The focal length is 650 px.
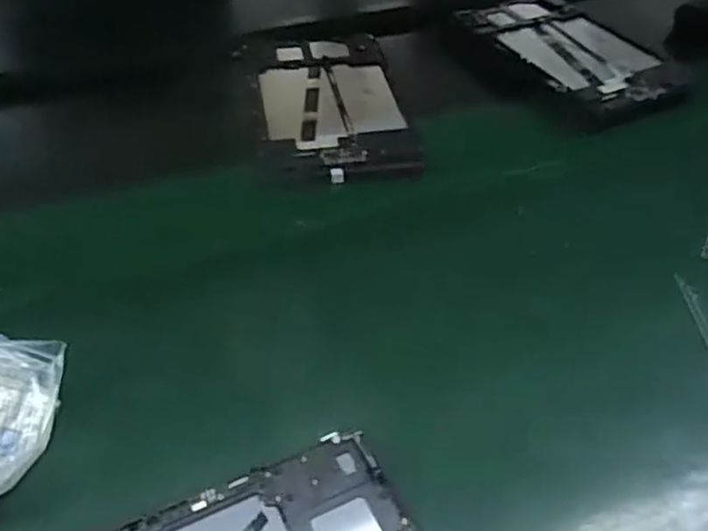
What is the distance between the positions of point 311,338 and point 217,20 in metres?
0.608

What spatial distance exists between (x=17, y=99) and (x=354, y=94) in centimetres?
58.5

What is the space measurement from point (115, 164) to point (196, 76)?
0.199 metres

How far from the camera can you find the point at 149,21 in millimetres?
1015

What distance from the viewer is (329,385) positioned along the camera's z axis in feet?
2.403

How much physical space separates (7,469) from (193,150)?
81.0 cm

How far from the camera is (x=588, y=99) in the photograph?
64.0cm

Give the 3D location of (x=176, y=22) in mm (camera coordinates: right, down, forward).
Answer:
(-285, -390, 1030)

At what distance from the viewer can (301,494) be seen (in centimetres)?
34.6

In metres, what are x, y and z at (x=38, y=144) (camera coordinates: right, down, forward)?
(-0.496, -0.190, 1.001)

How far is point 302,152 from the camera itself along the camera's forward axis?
57.8cm

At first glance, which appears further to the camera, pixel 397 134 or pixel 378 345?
pixel 378 345

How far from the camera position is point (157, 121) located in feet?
3.511

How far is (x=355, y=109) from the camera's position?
0.640 meters

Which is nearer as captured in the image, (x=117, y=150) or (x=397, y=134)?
(x=397, y=134)

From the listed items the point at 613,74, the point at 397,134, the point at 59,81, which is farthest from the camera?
the point at 59,81

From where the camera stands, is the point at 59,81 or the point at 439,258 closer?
the point at 439,258

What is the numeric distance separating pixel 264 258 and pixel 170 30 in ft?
1.740

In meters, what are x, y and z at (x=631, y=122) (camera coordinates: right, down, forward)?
(0.278, -0.143, 0.662)

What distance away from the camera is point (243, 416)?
702mm

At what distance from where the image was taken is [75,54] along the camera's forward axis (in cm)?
99.6

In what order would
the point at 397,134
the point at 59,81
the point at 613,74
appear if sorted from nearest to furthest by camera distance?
the point at 397,134 < the point at 613,74 < the point at 59,81
